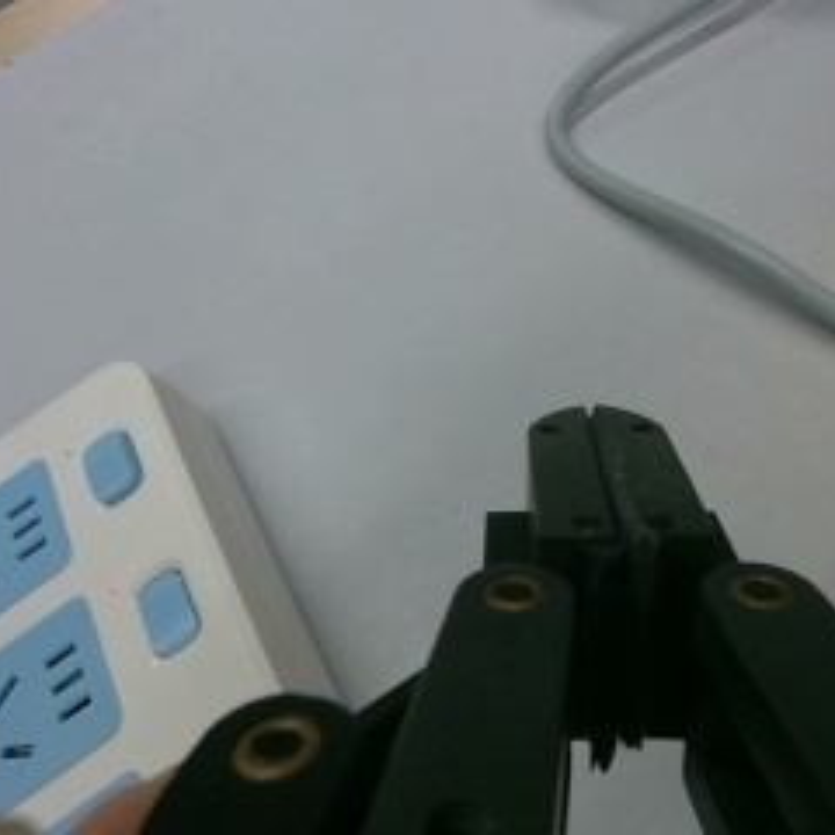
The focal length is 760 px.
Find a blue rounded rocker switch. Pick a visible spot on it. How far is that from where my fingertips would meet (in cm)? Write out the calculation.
Where the fingertips would meet: at (593, 468), depth: about 11.4 cm
Blue rounded rocker switch: at (168, 610), depth: about 16.0 cm
Ahead = object depth - fingertip depth = 16.0 - 11.4 = 4.6 cm
Right of the fingertips: about -8.6 cm
Down from the fingertips: about 3.3 cm
Total distance = sqrt(ahead^2 + right^2 + down^2) = sqrt(4.6^2 + (-8.6)^2 + 3.3^2) = 10.3 cm
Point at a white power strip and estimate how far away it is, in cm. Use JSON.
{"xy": [116, 621], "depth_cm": 16.1}
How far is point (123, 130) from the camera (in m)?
0.293
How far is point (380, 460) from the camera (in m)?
0.203
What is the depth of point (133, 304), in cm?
24.9
